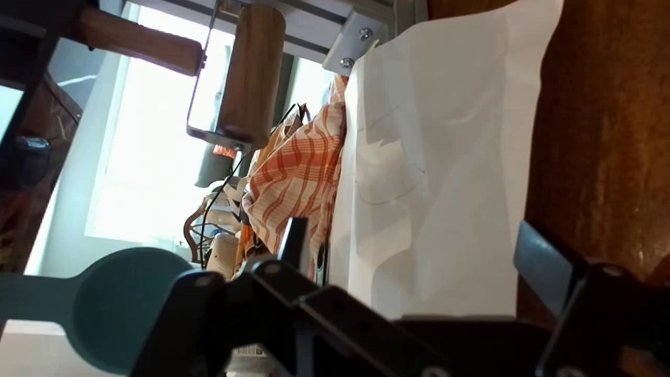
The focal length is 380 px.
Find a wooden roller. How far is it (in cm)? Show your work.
Location: (252, 80)
Edges: (228, 71), (278, 81)
Size in the image = √((278 - 228)² + (81 - 71)²) = 51 px
Real size ≈ 3.7 cm
Depth = focal length × real size / size in the image = 380 × 3.7 / 51 = 27.6 cm
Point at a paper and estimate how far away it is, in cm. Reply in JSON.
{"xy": [443, 89], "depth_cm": 26.6}
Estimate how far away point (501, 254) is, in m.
0.19
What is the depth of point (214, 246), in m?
1.00
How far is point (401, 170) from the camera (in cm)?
28.5
